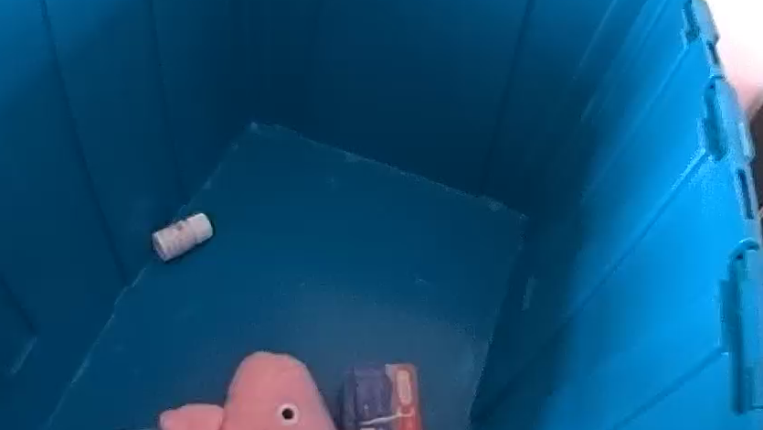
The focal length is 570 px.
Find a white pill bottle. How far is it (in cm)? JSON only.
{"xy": [183, 237], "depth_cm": 47.3}
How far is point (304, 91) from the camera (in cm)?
53.8
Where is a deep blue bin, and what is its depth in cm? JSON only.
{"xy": [302, 31], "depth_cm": 48.5}
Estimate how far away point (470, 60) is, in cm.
45.9
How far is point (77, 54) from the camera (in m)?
0.304
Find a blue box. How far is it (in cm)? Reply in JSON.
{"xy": [384, 420], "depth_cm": 39.8}
